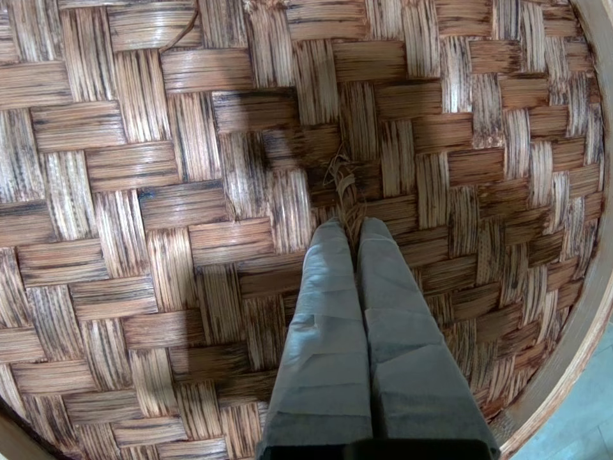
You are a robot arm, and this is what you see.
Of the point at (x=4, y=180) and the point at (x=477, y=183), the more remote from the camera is the point at (x=477, y=183).
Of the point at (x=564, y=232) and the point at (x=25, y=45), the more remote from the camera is the point at (x=564, y=232).
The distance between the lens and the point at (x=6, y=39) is 11.6 centimeters.
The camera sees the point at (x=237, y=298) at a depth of 13.8 centimeters.
